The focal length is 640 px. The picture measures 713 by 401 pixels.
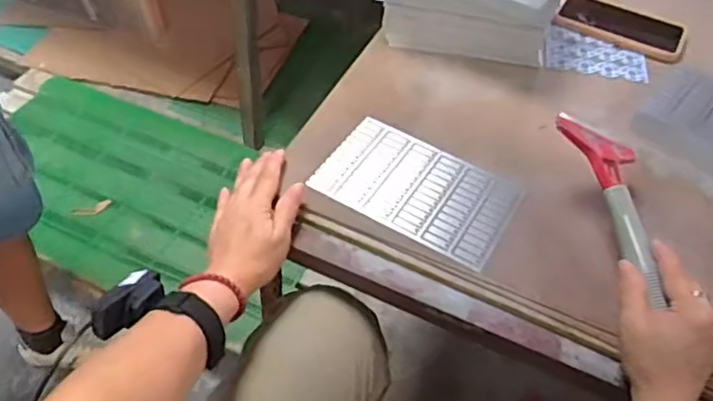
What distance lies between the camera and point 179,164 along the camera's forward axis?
1.497 m

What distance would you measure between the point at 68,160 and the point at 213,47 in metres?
0.475

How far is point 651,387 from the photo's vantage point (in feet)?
1.625

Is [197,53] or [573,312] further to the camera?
[197,53]

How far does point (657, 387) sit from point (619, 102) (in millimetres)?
366

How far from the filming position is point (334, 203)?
0.620m

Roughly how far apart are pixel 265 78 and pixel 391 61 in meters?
1.208

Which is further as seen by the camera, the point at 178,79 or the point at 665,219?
the point at 178,79

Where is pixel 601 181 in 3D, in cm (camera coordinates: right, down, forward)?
(22.6, -1.7, 59.0)

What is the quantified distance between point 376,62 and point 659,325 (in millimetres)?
432

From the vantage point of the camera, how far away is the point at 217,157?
1480 mm

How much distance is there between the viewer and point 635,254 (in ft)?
1.790

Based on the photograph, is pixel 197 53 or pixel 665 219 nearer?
pixel 665 219

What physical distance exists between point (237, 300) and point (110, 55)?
1431 millimetres

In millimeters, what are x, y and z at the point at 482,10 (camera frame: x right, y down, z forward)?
(139, -209, 701)

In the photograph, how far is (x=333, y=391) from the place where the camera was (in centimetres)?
59.2

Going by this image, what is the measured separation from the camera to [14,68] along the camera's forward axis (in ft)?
5.566

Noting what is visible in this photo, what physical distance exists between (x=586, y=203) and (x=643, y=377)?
0.165 metres

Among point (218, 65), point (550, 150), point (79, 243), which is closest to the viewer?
point (550, 150)

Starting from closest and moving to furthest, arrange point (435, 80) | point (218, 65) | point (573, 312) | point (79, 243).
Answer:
1. point (573, 312)
2. point (435, 80)
3. point (79, 243)
4. point (218, 65)

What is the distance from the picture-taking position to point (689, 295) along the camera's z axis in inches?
19.81

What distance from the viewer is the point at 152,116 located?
5.129 ft

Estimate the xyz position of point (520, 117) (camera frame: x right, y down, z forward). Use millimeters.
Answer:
(187, -95, 726)
